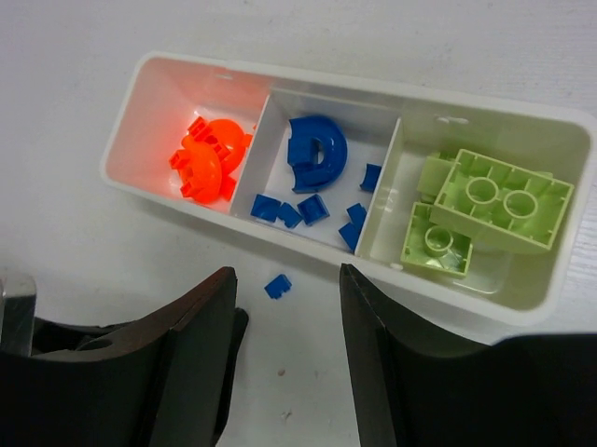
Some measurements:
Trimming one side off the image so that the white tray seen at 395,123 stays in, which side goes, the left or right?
left

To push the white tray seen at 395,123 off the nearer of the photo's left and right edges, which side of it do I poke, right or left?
left

